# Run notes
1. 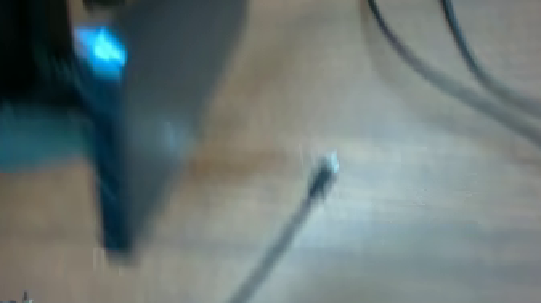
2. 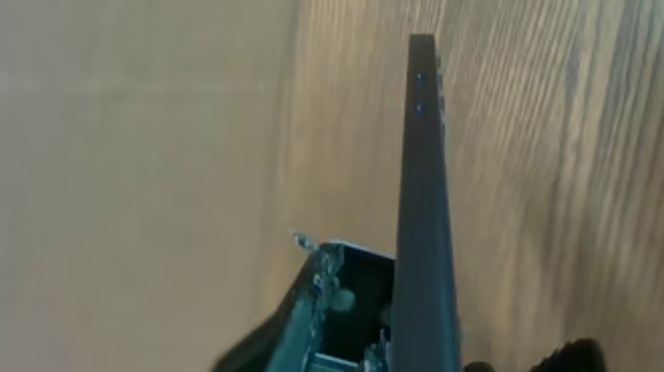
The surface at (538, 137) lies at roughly 34.2 cm from the camera.
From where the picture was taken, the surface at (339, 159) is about 49.5 cm away.
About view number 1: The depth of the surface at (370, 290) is 33.8 cm.
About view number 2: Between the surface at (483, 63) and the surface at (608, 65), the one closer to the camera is the surface at (608, 65).
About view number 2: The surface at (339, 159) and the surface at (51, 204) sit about 19.7 cm from each other.
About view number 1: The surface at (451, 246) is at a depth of 33.6 cm.
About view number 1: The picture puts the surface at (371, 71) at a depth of 36.5 cm.
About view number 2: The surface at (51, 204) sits 48.3 cm from the camera.
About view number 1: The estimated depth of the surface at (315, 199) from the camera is 35.4 cm.
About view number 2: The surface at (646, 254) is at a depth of 29.8 cm.
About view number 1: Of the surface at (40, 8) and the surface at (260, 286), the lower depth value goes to the surface at (40, 8).
